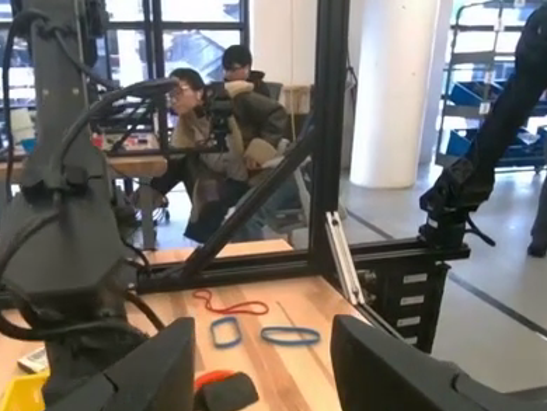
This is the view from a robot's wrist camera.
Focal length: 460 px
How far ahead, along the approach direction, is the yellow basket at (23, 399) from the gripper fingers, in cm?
24.1 centimetres

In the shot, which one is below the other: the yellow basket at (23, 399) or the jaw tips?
the yellow basket at (23, 399)

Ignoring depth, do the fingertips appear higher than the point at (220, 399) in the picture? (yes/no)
yes

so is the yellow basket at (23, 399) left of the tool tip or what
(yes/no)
yes

